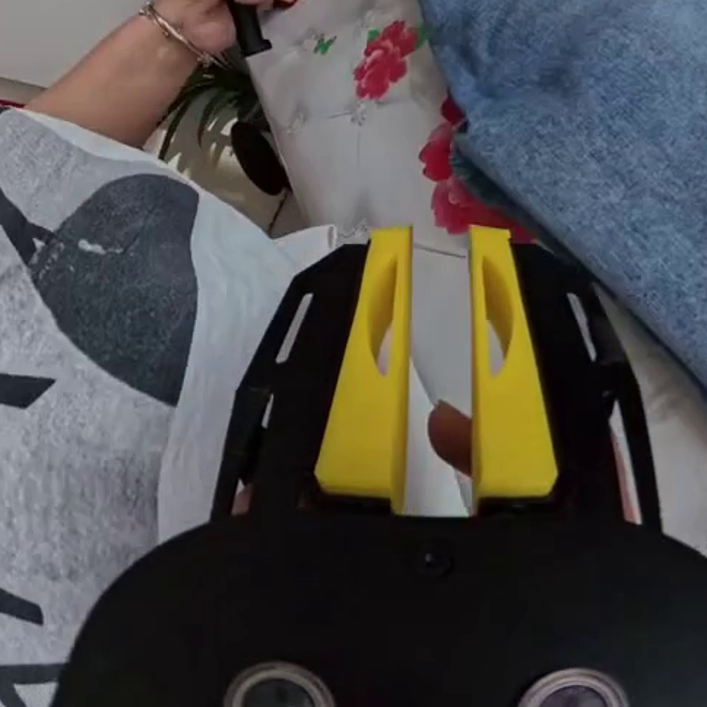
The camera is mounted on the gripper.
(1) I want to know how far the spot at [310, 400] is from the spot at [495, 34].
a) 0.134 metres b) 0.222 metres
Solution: b
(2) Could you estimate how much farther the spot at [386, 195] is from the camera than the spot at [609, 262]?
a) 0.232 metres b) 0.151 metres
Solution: b
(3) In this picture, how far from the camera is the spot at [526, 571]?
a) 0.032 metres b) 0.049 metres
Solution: b
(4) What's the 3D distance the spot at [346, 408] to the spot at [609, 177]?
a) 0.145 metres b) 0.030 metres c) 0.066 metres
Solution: a
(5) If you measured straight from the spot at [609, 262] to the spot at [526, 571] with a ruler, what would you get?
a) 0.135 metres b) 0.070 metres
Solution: a
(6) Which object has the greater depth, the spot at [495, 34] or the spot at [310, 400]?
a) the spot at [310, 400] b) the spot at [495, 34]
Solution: b
